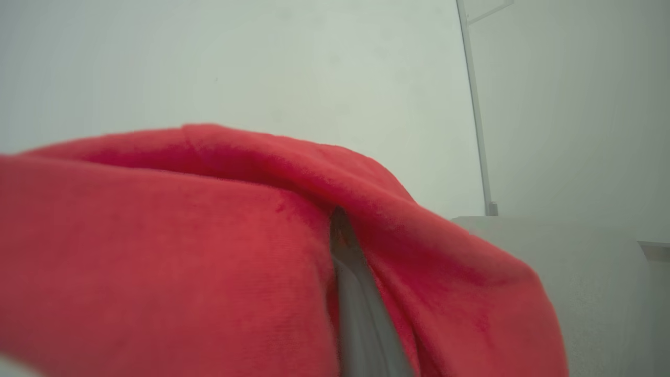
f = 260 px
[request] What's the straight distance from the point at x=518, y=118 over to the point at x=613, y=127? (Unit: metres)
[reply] 0.280
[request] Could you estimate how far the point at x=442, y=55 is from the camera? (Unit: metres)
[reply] 0.902
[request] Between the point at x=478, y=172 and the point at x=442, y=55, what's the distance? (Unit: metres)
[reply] 0.467
